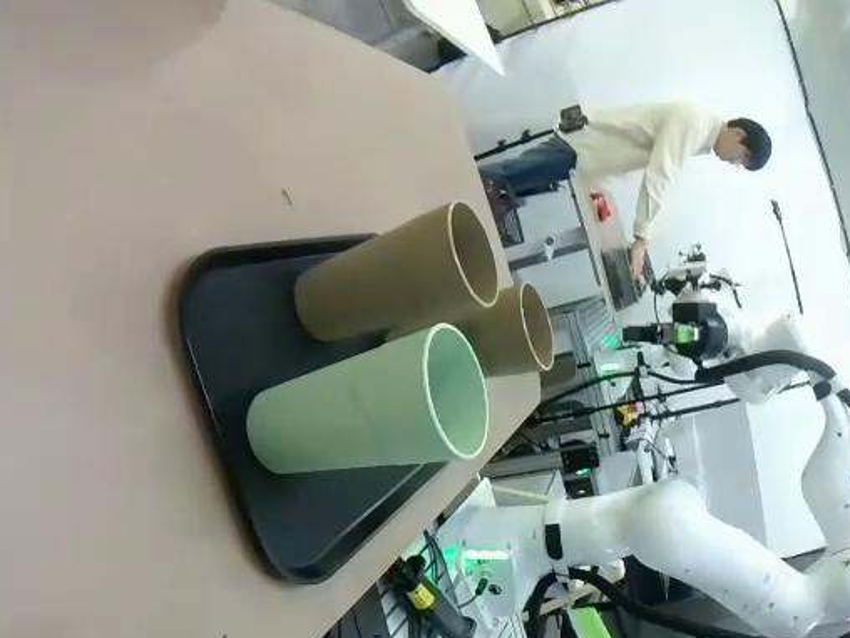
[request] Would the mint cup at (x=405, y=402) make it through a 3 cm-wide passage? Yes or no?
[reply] No.
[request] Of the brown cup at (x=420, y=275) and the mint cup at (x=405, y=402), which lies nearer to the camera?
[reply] The mint cup is nearer the lens.
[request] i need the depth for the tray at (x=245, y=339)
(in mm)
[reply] I'd estimate 447 mm.
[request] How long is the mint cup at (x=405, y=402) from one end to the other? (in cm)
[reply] Maybe 17.0 cm.
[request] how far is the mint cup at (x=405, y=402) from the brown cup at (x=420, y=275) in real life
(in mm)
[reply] That's roughly 127 mm.
